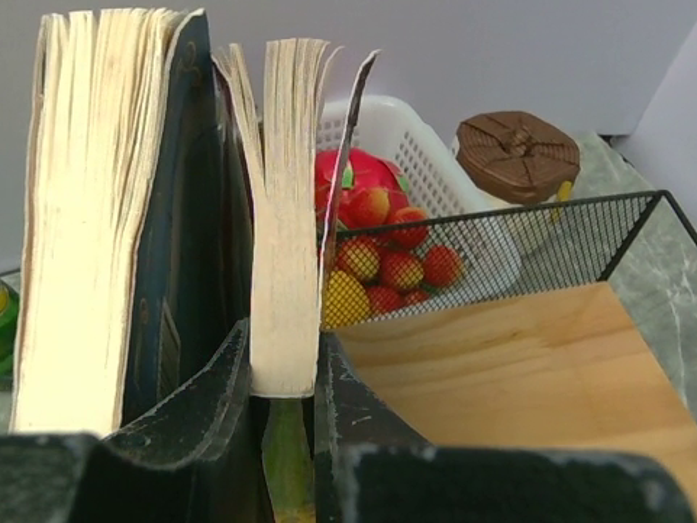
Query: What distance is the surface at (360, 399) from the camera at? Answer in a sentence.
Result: In this image, the depth of the surface at (360, 399) is roughly 0.096 m.
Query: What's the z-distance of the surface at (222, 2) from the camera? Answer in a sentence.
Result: The distance between the lens and the surface at (222, 2) is 0.452 m.
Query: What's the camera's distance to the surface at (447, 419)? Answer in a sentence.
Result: From the lens, the surface at (447, 419) is about 0.316 m away.
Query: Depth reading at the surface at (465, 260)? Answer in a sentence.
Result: The surface at (465, 260) sits 0.513 m from the camera.
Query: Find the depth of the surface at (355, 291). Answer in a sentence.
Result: The surface at (355, 291) appears at a camera distance of 0.466 m.
